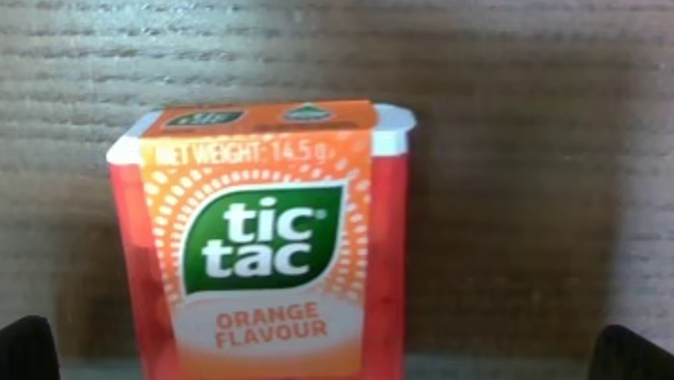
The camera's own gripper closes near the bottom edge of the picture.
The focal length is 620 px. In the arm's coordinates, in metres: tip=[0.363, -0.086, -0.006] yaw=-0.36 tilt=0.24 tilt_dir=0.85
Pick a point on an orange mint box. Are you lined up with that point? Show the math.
Orange mint box: at (266, 276)
Going straight down, the gripper lands at: (312, 362)
Error right in the image ≈ -0.007 m
Error up in the image ≈ 0.021 m
Image right, in the arm's axes = (cos(yaw), sin(yaw)) = (cos(-0.36), sin(-0.36)) = (0.936, -0.352)
Image up, in the arm's axes = (-sin(yaw), cos(yaw)) = (0.352, 0.936)
Move = error right * image right + error up * image up = -0.007 * (0.936, -0.352) + 0.021 * (0.352, 0.936) = (0.001, 0.022) m
Goal = tip + move = (0.363, -0.086) + (0.001, 0.022) = (0.364, -0.064) m
Length of the move = sqrt(0.001^2 + 0.022^2) = 0.022 m
Lined up (within 0.02 m)? 0.022 >= 0.02, so no
